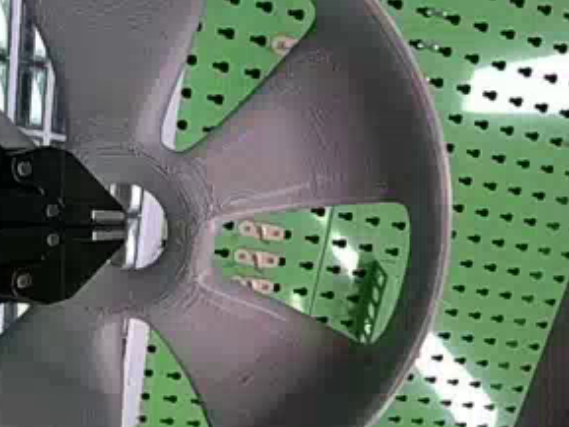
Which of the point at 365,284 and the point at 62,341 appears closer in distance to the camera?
the point at 62,341

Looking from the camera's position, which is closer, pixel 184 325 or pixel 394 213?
pixel 184 325

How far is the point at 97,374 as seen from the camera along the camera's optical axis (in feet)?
0.668

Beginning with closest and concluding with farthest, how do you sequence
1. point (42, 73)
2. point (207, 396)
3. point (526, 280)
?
1. point (207, 396)
2. point (42, 73)
3. point (526, 280)

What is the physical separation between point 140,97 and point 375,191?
0.118 m

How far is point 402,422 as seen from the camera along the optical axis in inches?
33.57

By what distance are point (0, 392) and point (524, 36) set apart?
82.4 cm

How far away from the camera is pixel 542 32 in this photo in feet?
2.300

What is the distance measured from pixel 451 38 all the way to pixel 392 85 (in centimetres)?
59.6

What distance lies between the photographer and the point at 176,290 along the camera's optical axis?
20.1cm

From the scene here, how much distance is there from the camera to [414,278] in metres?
0.202

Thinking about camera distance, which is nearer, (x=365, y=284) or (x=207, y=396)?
(x=207, y=396)

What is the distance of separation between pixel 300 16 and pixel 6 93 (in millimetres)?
420

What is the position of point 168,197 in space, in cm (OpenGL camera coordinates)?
(-5.3, 0.7, -19.5)

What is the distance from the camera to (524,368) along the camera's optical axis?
853 mm

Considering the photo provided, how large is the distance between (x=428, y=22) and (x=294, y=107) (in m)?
0.588

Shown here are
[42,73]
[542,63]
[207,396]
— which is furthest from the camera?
[542,63]

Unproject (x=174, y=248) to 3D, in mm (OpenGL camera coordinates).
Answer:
(-51, -17, -199)

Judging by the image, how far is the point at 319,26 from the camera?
19.6cm

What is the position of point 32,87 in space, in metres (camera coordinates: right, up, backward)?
(-0.297, 0.148, -0.506)

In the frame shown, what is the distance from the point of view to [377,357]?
21.1 centimetres

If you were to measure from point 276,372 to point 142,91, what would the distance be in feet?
0.494

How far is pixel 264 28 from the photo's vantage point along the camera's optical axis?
65.9 cm
